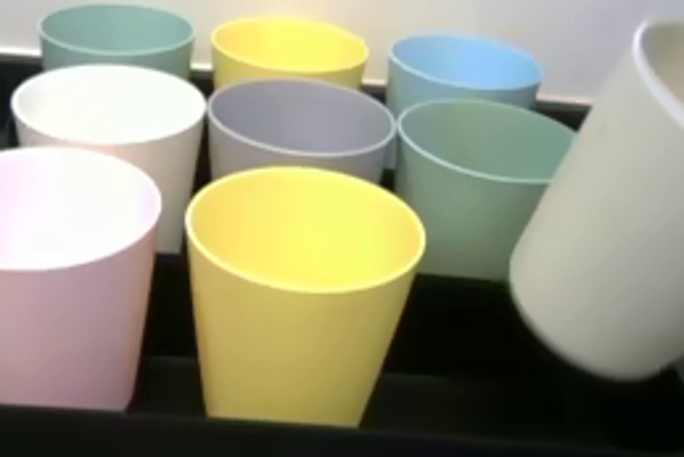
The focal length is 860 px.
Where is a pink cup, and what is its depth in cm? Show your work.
Location: (35, 215)
Endpoints: (24, 402), (40, 148)
Span in pixels = √((40 − 24)² + (402 − 148)²) = 255 px
Physical span ≈ 8.7 cm
Distance from the camera = focal length × physical span ÷ span in pixels = 860 × 8.7 ÷ 255 = 29.3 cm
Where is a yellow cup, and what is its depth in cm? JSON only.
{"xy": [307, 239], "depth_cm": 30.3}
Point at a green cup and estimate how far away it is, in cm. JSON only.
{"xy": [481, 149], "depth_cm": 37.0}
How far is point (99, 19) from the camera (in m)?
0.43
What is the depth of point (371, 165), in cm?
32.4
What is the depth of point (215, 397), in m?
0.28
